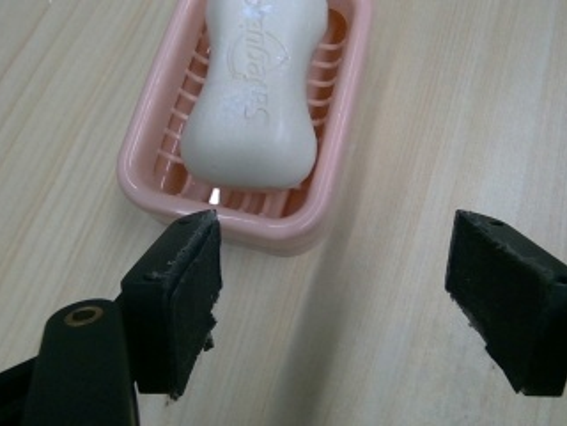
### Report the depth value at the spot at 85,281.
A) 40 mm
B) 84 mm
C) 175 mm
C

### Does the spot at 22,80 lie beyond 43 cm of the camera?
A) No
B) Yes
A

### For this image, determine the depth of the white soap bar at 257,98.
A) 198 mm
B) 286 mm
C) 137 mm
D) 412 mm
C

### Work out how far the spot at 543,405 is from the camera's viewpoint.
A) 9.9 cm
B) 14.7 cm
B

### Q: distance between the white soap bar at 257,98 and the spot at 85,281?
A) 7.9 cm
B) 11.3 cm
B

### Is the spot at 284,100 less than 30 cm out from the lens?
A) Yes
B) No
A

